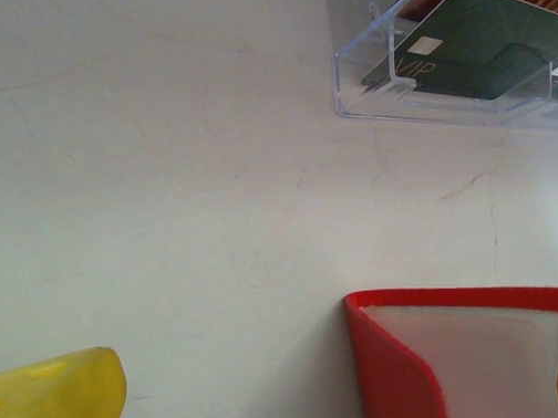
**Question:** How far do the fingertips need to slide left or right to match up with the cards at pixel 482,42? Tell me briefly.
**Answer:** Looks like 53 millimetres right.

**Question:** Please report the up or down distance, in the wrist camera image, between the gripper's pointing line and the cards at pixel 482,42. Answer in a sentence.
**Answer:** That's 57 millimetres up, gripper frame.

